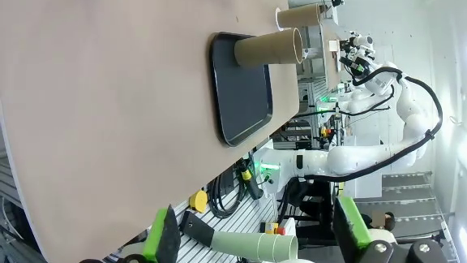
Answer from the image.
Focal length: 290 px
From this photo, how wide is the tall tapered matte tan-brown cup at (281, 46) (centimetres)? Measured across, the tall tapered matte tan-brown cup at (281, 46) comes to 7 cm.
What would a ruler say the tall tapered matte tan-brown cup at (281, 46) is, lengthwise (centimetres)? The maximum extent of the tall tapered matte tan-brown cup at (281, 46) is roughly 17 cm.
